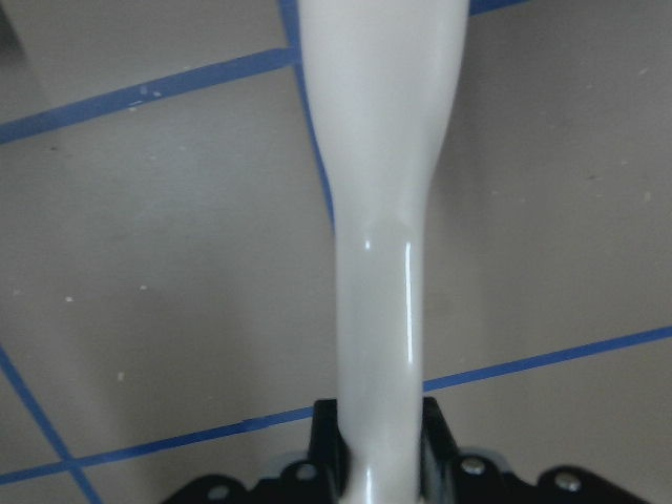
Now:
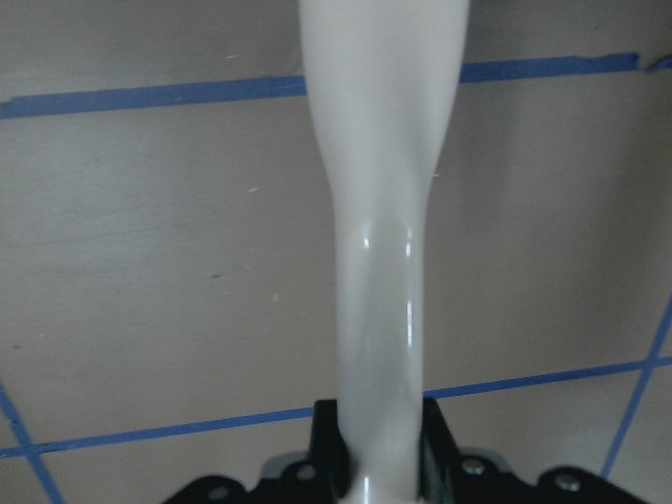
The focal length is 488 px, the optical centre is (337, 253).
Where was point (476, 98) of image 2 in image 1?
out of view
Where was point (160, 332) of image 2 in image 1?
[542, 245]
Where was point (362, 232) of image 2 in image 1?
moved
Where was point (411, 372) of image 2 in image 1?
moved
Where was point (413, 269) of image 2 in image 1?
moved
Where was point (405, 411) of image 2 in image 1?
moved
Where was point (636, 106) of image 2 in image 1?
out of view
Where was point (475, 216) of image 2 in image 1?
out of view
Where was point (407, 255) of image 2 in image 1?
moved
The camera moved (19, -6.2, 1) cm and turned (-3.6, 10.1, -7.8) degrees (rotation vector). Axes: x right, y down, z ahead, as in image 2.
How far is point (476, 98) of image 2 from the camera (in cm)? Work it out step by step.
Match in image 1: out of view, so can't triangulate
Estimated depth ≈ 26.6 cm
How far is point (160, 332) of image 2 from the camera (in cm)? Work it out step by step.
Match in image 1: (542, 245)
Lens distortion: small
With the camera's turn undone = (542, 245) rotated by (3.6, -10.1, 7.8) degrees = (449, 236)
Parallax in x = 449 - 160 = 289 px
Pixels from centre = 449 - 337 = 112 px
Depth = (focal length · move right - pixels from centre · move ahead) / parallax = (488 · 19 - 112 · 1) / 289 = (9272 - 112) / 289 = 9160 / 289 = 31.7 cm
